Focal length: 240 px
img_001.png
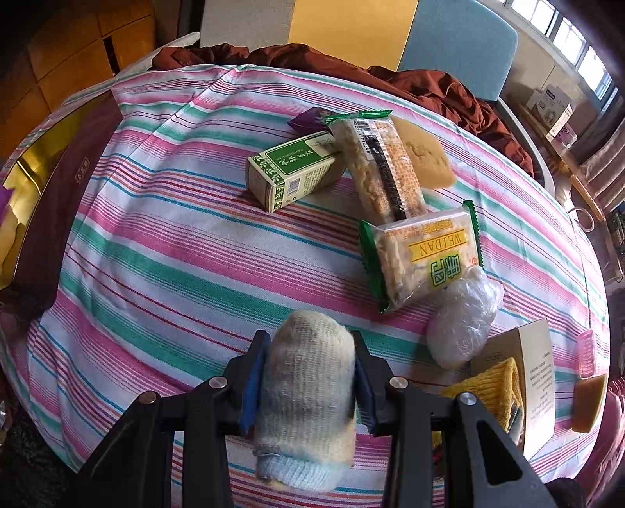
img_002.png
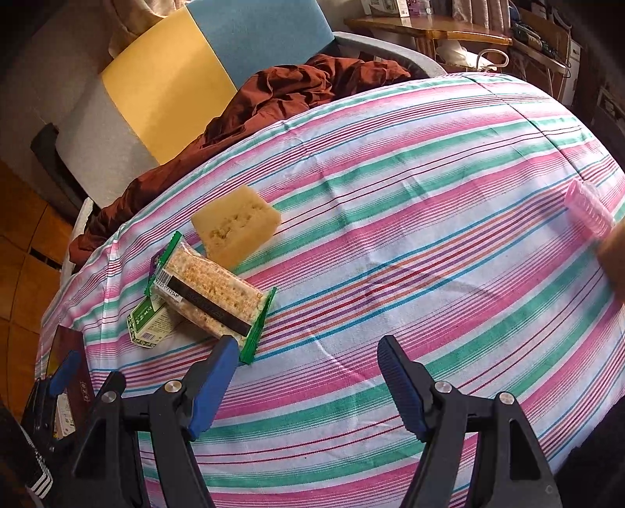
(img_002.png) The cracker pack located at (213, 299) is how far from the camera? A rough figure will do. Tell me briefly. 168 mm, roughly.
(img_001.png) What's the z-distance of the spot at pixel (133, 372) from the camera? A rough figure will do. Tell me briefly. About 108 mm.
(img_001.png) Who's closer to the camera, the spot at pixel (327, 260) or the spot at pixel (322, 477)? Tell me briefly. The spot at pixel (322, 477) is nearer the lens.
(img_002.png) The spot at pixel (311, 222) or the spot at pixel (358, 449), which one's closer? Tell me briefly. The spot at pixel (358, 449), by the look of it.
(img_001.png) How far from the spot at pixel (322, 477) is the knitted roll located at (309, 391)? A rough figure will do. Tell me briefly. Somewhere around 36 mm.
